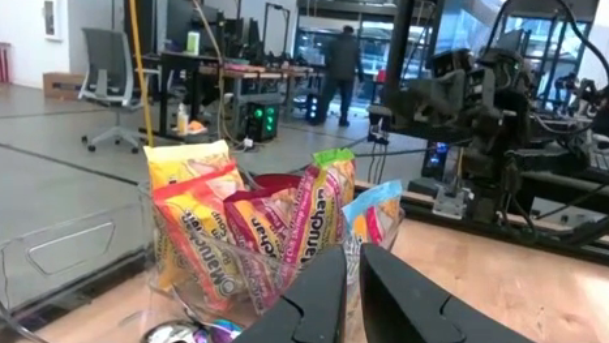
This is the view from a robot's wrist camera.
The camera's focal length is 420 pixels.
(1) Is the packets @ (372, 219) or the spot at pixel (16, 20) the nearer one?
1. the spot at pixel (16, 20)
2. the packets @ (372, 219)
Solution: 2.
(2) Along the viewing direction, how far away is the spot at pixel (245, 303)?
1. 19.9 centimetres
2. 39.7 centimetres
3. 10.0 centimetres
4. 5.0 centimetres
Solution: 2.
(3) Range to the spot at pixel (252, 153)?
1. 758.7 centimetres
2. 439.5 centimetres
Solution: 2.
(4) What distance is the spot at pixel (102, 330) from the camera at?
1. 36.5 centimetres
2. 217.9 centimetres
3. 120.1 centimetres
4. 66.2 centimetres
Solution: 1.
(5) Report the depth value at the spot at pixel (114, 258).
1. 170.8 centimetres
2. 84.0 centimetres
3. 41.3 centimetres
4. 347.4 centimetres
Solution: 3.
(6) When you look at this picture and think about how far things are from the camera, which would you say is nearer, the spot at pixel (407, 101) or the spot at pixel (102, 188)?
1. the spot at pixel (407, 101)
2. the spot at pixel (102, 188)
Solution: 1.
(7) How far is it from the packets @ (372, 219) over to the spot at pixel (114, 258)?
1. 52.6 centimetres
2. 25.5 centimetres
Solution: 2.
